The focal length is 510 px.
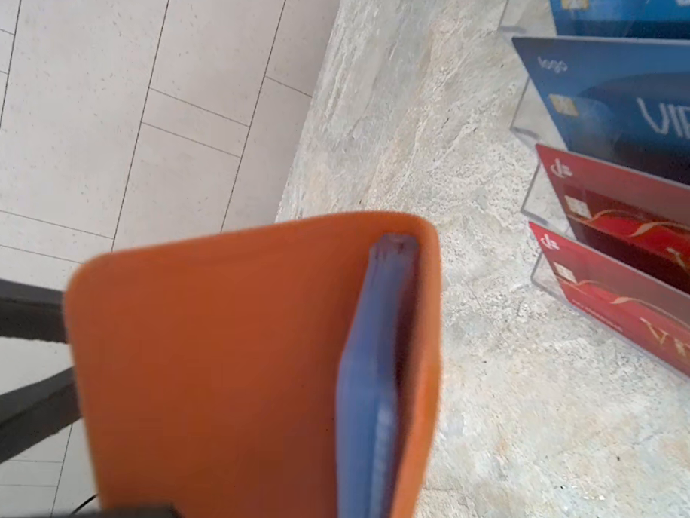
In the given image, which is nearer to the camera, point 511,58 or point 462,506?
point 462,506

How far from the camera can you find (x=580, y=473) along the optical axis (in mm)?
216

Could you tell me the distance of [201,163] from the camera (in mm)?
648

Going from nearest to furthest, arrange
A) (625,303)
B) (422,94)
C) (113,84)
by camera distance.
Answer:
(625,303) < (422,94) < (113,84)

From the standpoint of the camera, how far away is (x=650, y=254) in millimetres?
171

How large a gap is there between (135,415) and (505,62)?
0.31m

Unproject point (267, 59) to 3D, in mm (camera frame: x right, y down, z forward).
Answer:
(-96, -225, 643)

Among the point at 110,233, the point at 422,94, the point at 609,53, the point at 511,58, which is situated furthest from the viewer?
the point at 110,233

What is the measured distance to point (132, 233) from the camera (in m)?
0.64

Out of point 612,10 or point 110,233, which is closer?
point 612,10

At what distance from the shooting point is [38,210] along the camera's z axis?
1.968ft

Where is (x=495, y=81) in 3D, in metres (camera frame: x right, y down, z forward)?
(0.095, -0.103, 0.326)

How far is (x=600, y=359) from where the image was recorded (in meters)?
0.22

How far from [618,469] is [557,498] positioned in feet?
0.11

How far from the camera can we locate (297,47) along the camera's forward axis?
651 millimetres

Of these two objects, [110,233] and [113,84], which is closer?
[113,84]

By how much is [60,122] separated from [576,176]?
58.1 cm

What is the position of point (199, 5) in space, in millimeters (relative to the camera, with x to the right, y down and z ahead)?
(-167, -267, 603)

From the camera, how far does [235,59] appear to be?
0.63 metres

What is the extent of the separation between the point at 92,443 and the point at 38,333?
41mm

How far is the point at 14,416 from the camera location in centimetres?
12.1

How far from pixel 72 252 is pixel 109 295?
619mm
